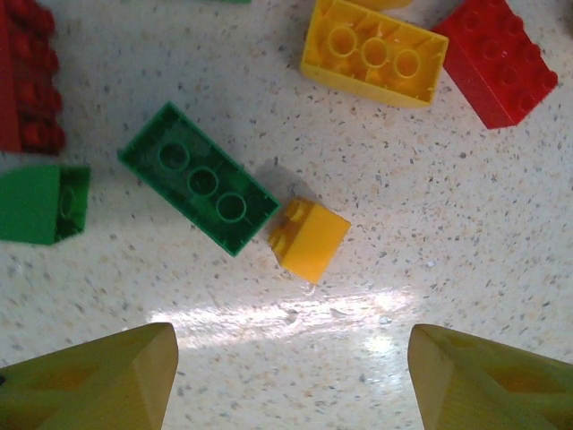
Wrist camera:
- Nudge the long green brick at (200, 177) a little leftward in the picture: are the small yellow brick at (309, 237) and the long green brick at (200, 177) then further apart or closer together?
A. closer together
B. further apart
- B. further apart
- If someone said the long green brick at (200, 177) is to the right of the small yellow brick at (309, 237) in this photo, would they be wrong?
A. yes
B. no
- A. yes
